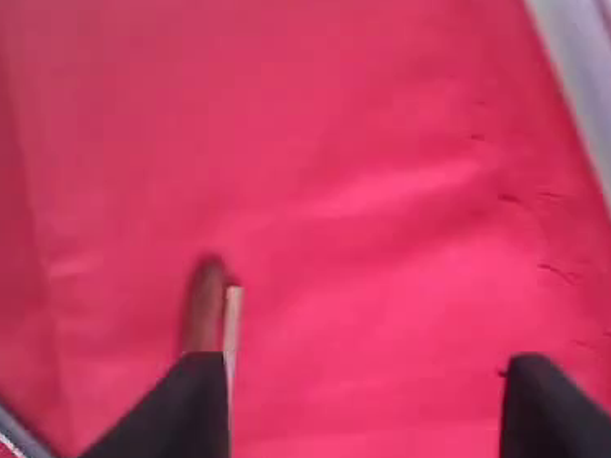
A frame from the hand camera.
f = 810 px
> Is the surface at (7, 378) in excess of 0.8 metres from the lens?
No.
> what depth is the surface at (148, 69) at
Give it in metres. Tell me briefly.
Relative to the camera, the surface at (148, 69) sits at a depth of 0.435 metres.
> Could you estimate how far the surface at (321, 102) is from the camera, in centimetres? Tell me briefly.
Along the camera's viewing axis, the surface at (321, 102) is 41.7 centimetres out.
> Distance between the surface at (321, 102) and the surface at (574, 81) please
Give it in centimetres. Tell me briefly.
The straight-line distance between the surface at (321, 102) and the surface at (574, 81) is 13.1 centimetres.
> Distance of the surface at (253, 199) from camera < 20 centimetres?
No.
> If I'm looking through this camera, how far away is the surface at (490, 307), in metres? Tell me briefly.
Seen from the camera, the surface at (490, 307) lies at a depth of 0.371 metres.
